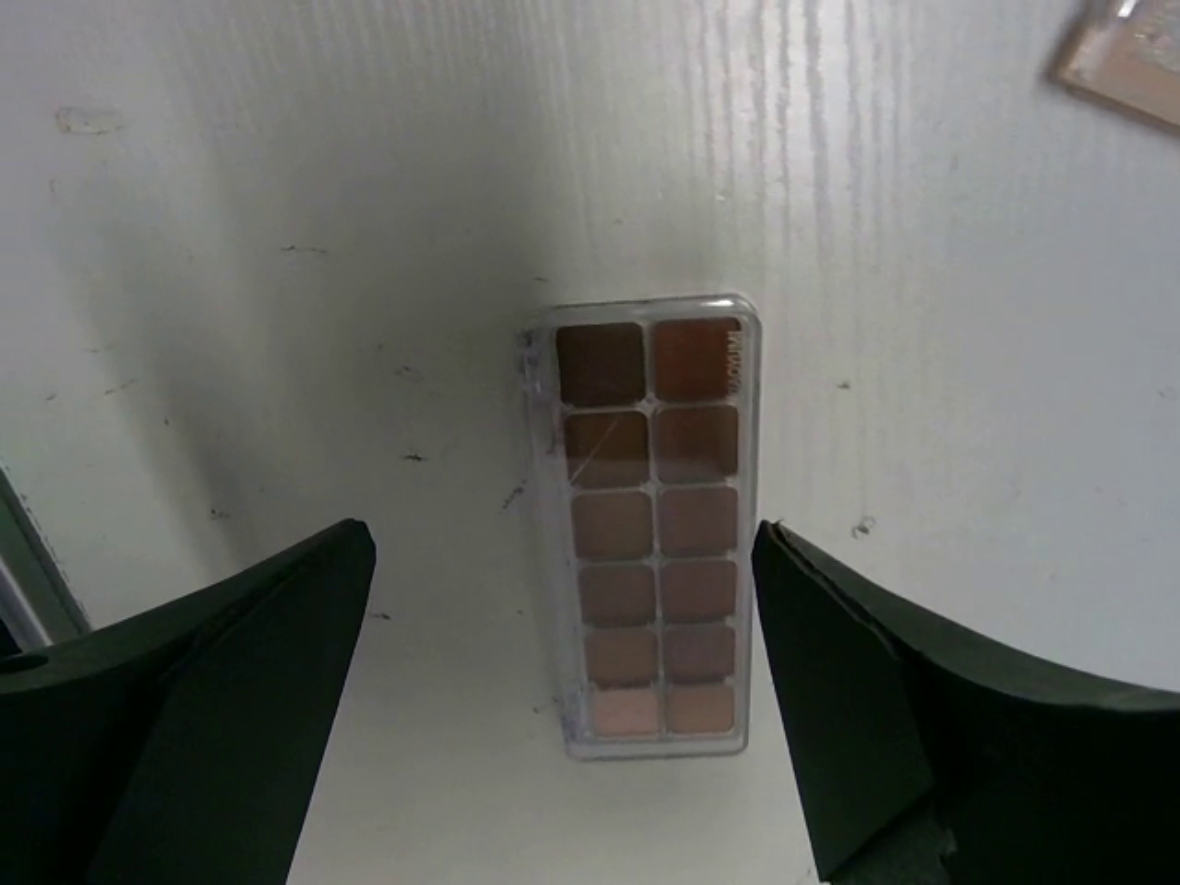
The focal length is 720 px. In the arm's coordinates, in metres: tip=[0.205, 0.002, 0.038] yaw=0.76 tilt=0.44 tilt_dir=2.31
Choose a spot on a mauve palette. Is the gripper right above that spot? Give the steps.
Mauve palette: pixel (646, 554)
Where the gripper would land: (563, 476)
Error right in the image ≈ 0.021 m
Error up in the image ≈ -0.021 m
Image right, in the arm's axes = (cos(yaw), sin(yaw)) = (cos(0.76), sin(0.76)) = (0.725, 0.689)
Image up, in the arm's axes = (-sin(yaw), cos(yaw)) = (-0.689, 0.725)
Move = error right * image right + error up * image up = 0.021 * (0.725, 0.689) + (-0.021) * (-0.689, 0.725) = (0.030, -0.001) m
Target = tip + move = (0.205, 0.002) + (0.030, -0.001) = (0.235, 0.001) m
Length of the move = sqrt(0.030^2 + (-0.001)^2) = 0.030 m
Lined up (within 0.02 m)? 0.030 >= 0.02, so no
